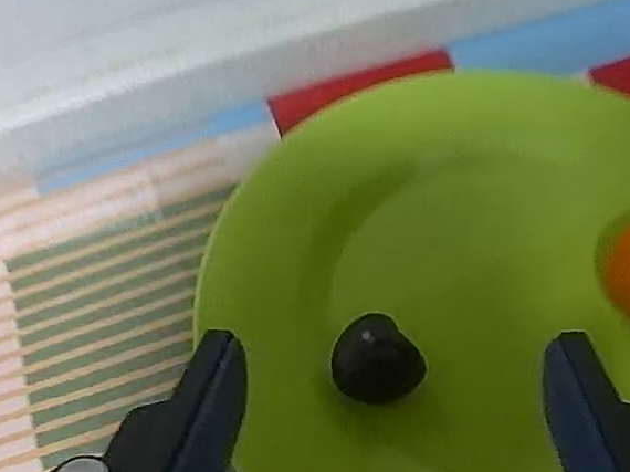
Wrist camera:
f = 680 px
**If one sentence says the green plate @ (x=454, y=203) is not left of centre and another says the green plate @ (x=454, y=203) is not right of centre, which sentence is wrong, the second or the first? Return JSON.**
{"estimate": "the second"}

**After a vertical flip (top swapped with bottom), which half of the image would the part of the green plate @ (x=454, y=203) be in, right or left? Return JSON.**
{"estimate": "right"}

